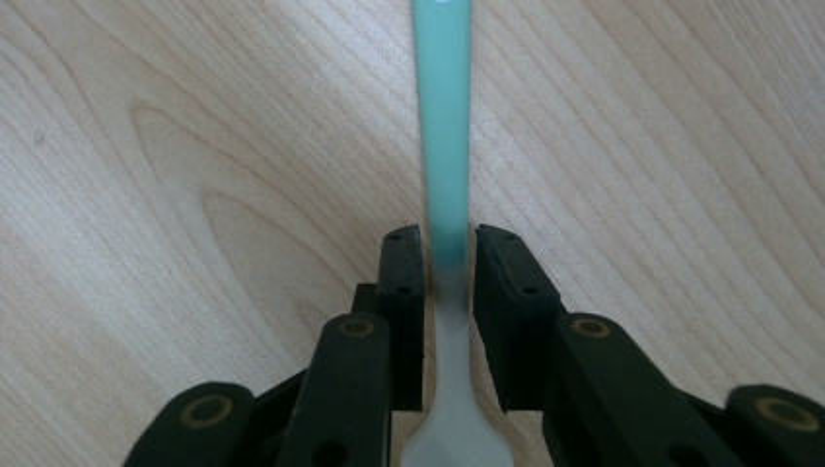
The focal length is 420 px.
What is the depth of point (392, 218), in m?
0.114
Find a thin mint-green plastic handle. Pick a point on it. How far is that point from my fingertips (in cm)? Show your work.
Where the fingertips would meet: pixel (444, 265), depth ≈ 11.2 cm
Thin mint-green plastic handle: pixel (450, 96), depth ≈ 10.6 cm
Ahead = object depth - fingertip depth = 10.6 - 11.2 = -0.6 cm
Right of the fingertips ≈ 0.1 cm
Down from the fingertips ≈ -4.3 cm
Straight-line distance = √(ahead² + right² + down²) = √((-0.6)² + 0.1² + (-4.3)²) = 4.3 cm
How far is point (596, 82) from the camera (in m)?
0.109
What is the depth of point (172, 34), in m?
0.108
